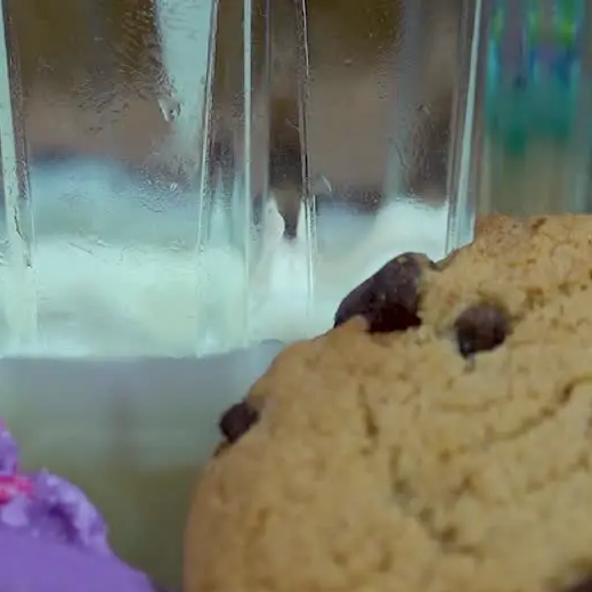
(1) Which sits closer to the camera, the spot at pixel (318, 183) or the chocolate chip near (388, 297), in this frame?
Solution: chocolate chip near (388, 297)
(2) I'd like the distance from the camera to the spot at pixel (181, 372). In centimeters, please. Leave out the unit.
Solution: 25.4
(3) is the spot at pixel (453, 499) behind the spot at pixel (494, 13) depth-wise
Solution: No.
